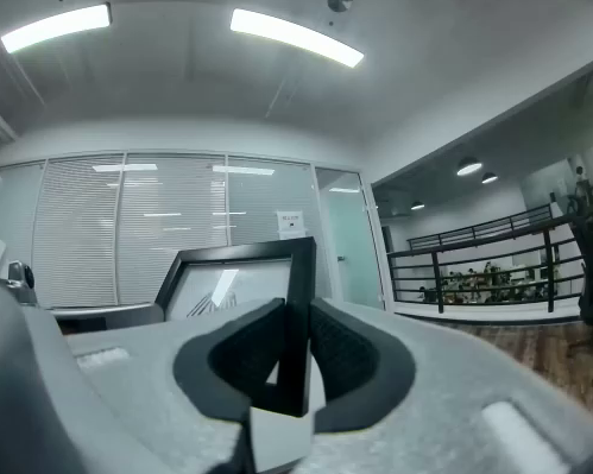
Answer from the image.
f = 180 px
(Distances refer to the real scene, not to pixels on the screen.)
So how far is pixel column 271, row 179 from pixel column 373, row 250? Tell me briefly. About 192 cm apart.
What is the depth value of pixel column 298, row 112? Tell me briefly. Roughly 251 cm.
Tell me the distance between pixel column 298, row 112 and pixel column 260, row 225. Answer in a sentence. My estimate is 199 cm.
